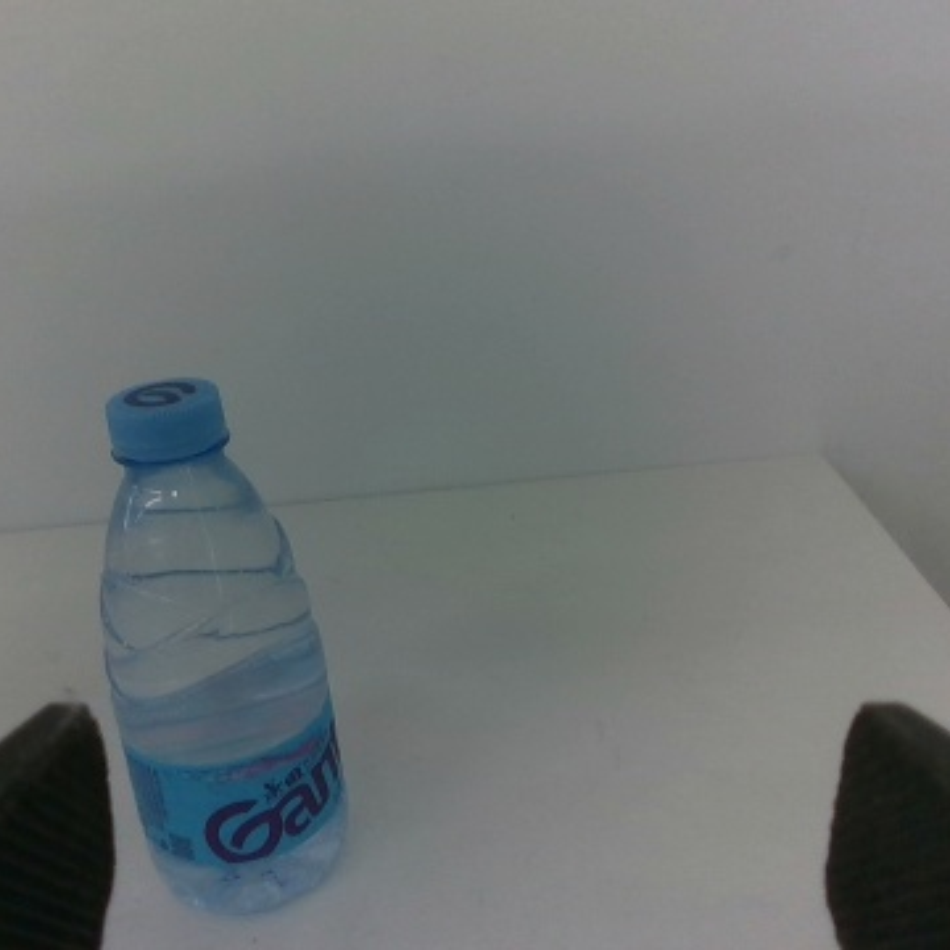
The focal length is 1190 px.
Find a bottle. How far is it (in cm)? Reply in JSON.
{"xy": [212, 637], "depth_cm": 34.2}
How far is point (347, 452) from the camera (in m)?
0.658
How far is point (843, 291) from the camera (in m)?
0.618
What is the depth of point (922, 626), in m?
0.485
